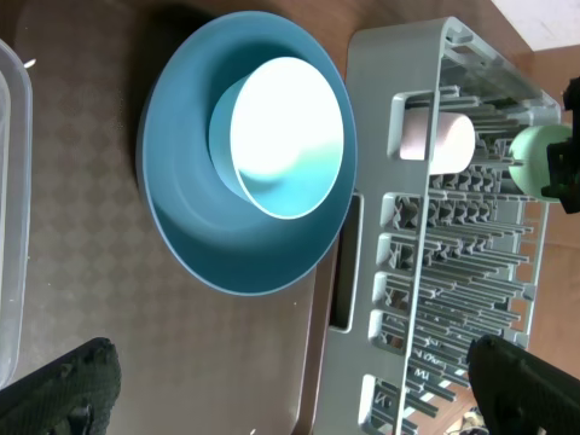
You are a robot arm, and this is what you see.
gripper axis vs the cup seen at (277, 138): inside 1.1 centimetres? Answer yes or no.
No.
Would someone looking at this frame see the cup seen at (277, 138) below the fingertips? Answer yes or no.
No.
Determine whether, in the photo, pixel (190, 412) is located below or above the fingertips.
Below.
